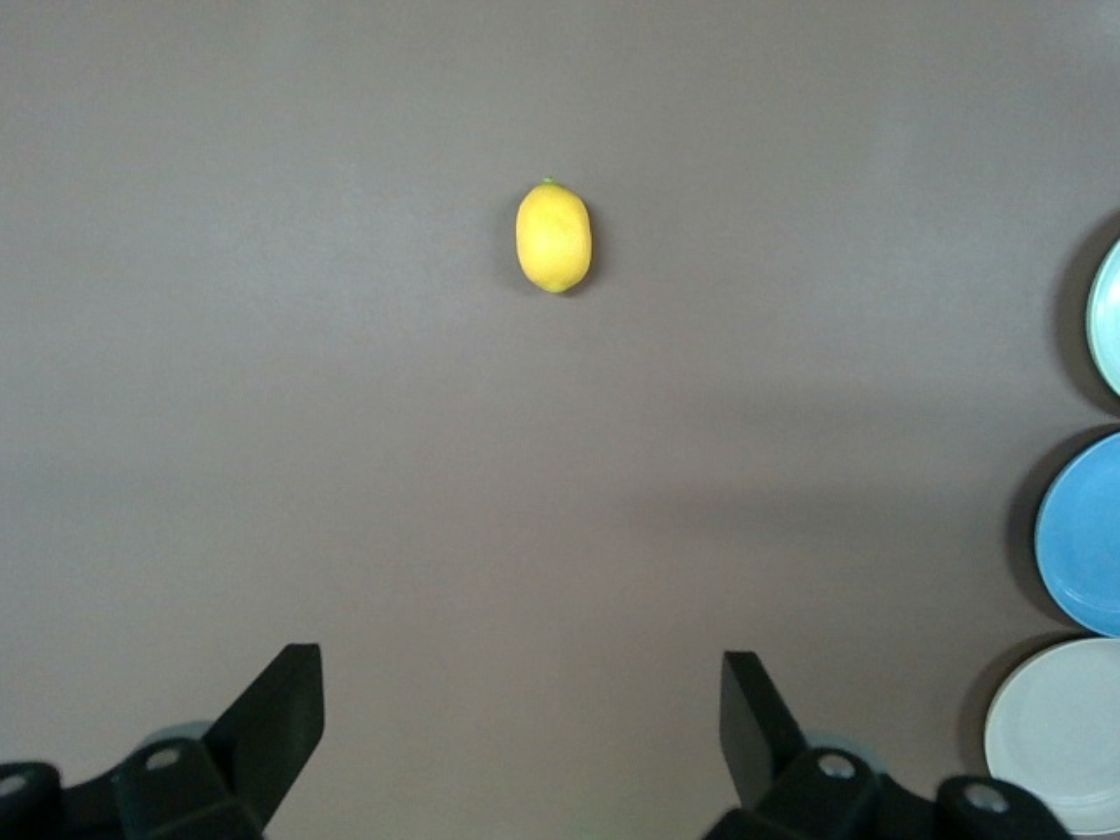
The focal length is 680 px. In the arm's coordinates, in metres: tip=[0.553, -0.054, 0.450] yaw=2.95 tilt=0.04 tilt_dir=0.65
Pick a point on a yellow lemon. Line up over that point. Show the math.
Yellow lemon: pixel (553, 223)
Spot straight below the gripper: (568, 436)
Offset right in the image: about -0.008 m
Offset up in the image: about 0.177 m
Image right, in the arm's axes = (cos(yaw), sin(yaw)) = (cos(2.95), sin(2.95)) = (-0.982, 0.190)
Image up, in the arm's axes = (-sin(yaw), cos(yaw)) = (-0.190, -0.982)
Move = offset right * image right + offset up * image up = -0.008 * (-0.982, 0.190) + 0.177 * (-0.190, -0.982) = (-0.026, -0.175) m
Goal = tip + move = (0.553, -0.054) + (-0.026, -0.175) = (0.527, -0.229) m
Length of the move = sqrt((-0.026)^2 + (-0.175)^2) = 0.177 m
Lined up before the move (within 0.02 m)? 0.177 >= 0.02, so no
